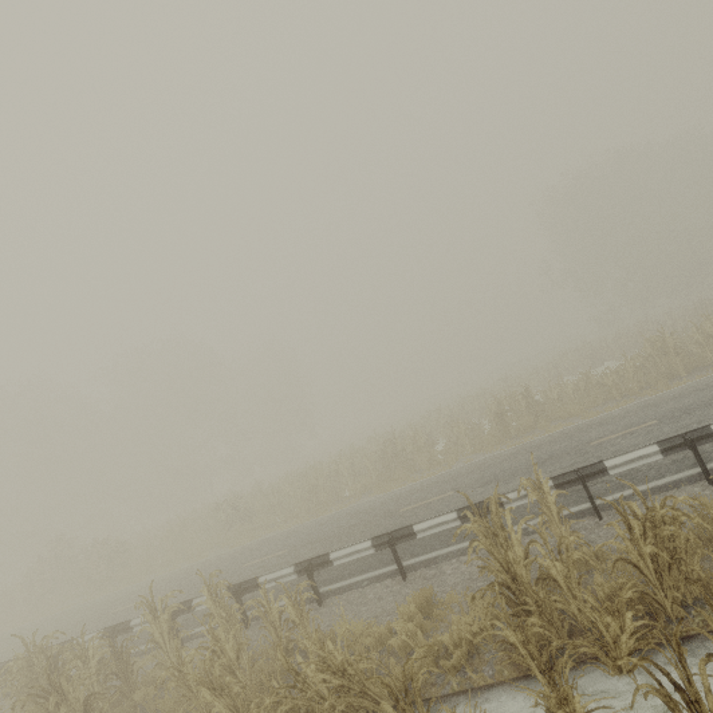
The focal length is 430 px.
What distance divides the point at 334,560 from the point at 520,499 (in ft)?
14.3

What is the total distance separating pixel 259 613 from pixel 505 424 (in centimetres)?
1307

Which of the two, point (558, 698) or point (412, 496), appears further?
point (412, 496)

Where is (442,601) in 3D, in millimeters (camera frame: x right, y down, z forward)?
(1527, 4269, 7585)

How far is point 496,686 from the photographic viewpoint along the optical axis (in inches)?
218

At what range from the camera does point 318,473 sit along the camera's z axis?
20902 mm

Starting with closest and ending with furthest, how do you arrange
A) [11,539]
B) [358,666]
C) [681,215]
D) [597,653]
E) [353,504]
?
[597,653] < [358,666] < [353,504] < [11,539] < [681,215]

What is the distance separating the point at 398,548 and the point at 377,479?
376 inches

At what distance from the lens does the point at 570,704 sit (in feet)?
13.8

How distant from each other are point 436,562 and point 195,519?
23.1 m

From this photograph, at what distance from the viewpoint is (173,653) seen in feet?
30.0

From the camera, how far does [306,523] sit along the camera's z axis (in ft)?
58.3

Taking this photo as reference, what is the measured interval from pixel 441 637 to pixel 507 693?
101 centimetres

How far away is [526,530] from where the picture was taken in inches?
342

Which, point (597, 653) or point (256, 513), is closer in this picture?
point (597, 653)

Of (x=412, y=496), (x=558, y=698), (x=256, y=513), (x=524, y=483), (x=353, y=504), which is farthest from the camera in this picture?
(x=256, y=513)

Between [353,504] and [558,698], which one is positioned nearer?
[558,698]

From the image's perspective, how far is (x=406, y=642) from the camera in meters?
6.70

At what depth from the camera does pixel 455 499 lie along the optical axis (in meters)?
12.1
